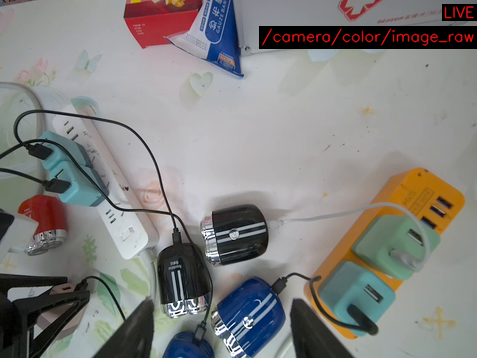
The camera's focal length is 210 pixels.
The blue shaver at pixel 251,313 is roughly 6.8 centimetres across.
